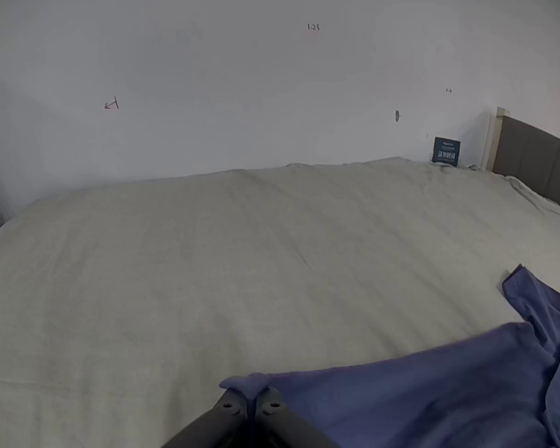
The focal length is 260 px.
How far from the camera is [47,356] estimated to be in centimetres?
19.6

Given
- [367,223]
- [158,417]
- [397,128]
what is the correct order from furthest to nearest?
1. [397,128]
2. [367,223]
3. [158,417]

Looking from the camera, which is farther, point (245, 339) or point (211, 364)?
point (245, 339)

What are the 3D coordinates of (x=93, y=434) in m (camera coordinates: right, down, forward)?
(-0.164, 0.180, 0.139)

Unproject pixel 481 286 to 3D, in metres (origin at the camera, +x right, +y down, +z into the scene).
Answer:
(0.326, 0.081, 0.339)

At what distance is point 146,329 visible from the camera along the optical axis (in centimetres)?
25.4

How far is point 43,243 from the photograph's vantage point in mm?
416

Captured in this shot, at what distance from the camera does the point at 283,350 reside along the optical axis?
244mm

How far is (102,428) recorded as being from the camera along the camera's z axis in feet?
0.48

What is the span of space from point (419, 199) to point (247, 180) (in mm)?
446

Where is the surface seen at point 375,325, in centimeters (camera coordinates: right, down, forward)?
(11.2, 11.2, 27.5)

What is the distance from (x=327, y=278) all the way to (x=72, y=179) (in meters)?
0.91

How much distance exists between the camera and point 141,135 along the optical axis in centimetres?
74.7

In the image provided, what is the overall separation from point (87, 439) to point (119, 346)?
0.11 meters

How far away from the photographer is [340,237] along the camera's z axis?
44.1cm

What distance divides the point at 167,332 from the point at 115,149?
742 mm

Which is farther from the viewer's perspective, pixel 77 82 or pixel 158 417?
pixel 77 82

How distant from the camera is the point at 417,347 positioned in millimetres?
248

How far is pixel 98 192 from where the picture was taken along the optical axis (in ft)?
2.19

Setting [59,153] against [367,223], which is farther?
[59,153]

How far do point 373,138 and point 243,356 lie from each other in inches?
36.98

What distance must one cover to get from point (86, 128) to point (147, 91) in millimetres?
237

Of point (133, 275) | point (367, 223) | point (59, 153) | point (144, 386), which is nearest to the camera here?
point (144, 386)
